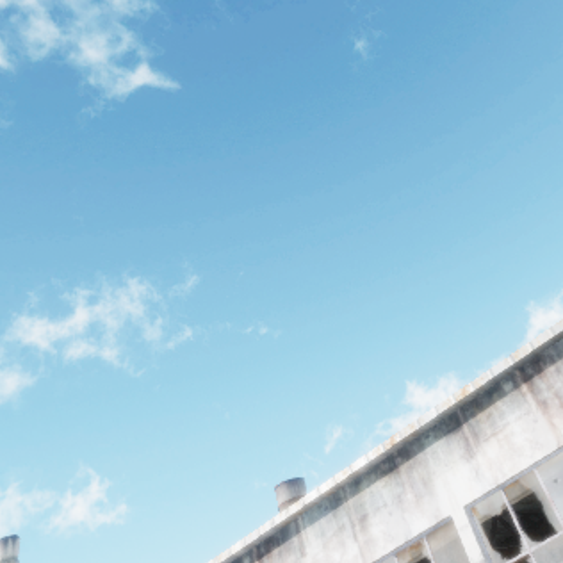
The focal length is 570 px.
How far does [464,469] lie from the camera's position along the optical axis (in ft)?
43.7

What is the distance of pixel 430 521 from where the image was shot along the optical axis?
1364 cm

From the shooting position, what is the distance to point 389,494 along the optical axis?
1463cm

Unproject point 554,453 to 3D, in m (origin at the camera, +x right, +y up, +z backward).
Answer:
(5.94, -3.68, -12.02)

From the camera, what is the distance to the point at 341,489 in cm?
1573

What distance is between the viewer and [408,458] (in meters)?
14.5

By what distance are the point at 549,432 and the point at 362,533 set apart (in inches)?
214

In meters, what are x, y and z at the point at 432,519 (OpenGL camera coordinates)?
(3.61, -5.38, -13.62)

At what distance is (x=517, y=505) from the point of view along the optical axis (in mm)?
24961

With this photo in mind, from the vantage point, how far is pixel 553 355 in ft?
40.6

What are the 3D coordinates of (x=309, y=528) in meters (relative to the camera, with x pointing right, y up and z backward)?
(0.96, -6.31, -16.16)

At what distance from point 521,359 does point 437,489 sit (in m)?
3.67

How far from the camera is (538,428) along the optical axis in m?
12.2

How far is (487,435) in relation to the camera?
1310 cm
